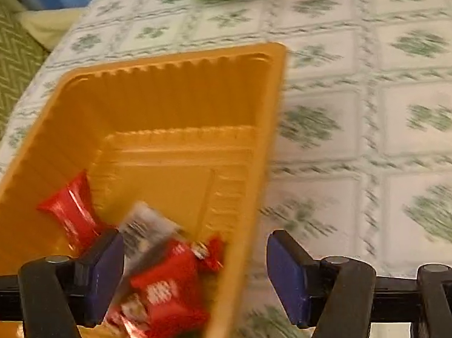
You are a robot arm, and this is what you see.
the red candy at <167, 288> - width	1.4in
